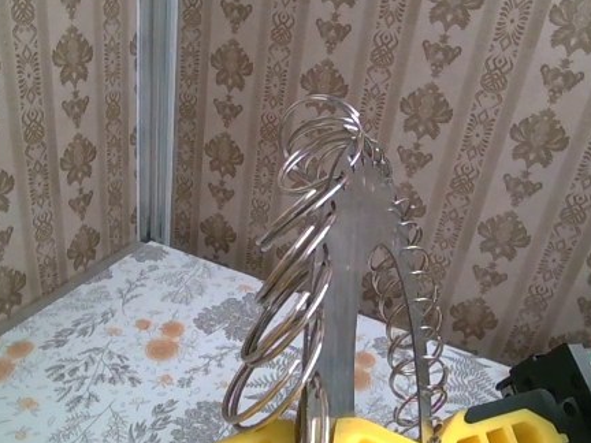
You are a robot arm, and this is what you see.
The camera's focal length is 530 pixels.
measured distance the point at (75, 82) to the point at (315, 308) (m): 0.70
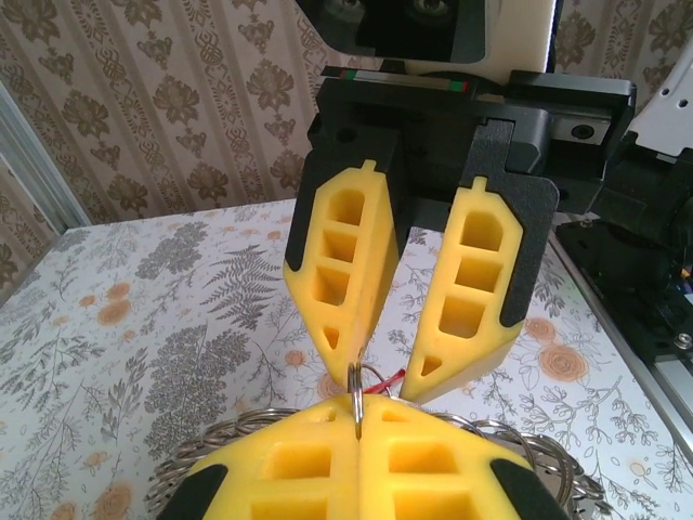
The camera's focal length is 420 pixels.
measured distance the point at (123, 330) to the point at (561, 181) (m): 0.49
